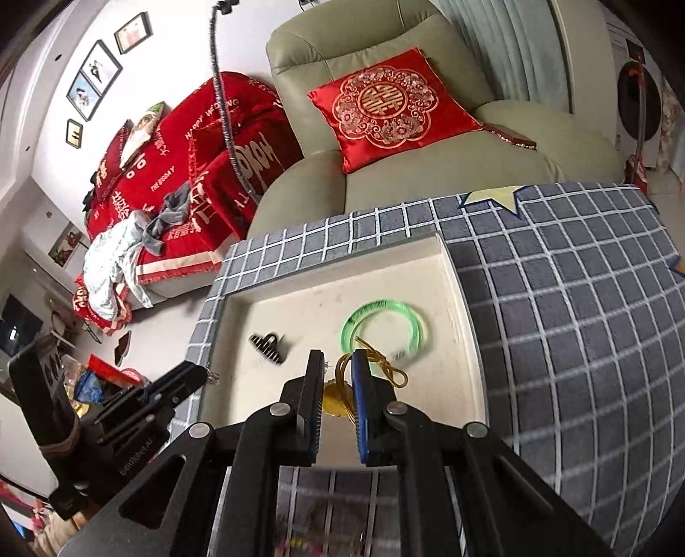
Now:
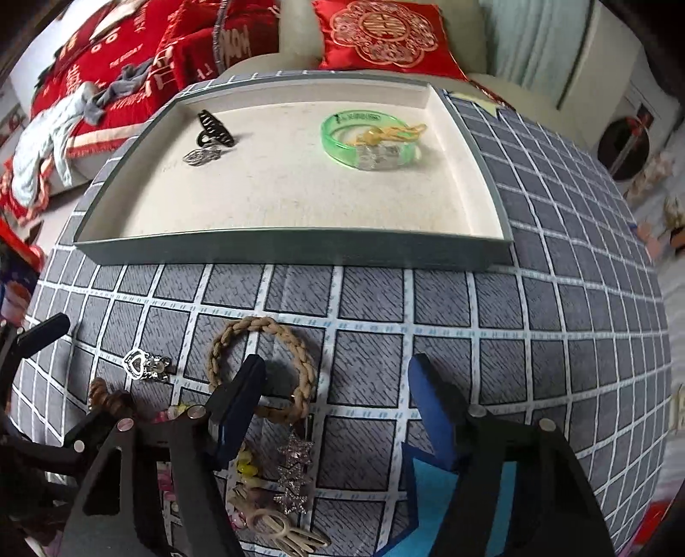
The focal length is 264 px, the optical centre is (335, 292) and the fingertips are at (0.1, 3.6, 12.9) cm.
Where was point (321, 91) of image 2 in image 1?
[343, 269]
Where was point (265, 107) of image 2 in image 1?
[303, 294]
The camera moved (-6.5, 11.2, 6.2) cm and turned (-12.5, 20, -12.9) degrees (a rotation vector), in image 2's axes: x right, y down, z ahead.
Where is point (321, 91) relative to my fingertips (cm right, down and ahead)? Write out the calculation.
Same point in image 1: (343, 269)
Lens distortion: too large to triangulate
Depth by eye ≈ 21.4 cm
Right of the camera ≈ -1.4 cm
Down from the camera ≈ -20.8 cm
From the fingertips = (right, down, depth) − fingertips = (-1.4, -20.8, 21.4) − (0.1, 3.6, 12.9) = (-1.5, -24.4, 8.5) cm
Would closing now pinch that exact spot? no
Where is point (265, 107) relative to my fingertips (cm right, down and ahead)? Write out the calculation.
Same point in image 1: (303, 294)
Lens distortion: too large to triangulate
Depth by eye ≈ 22.3 cm
Right of the camera ≈ -7.4 cm
Down from the camera ≈ -19.7 cm
From the fingertips = (right, down, depth) − fingertips = (-7.4, -19.7, 22.3) − (0.1, 3.6, 12.9) = (-7.5, -23.3, 9.4) cm
Would closing now pinch that exact spot? no
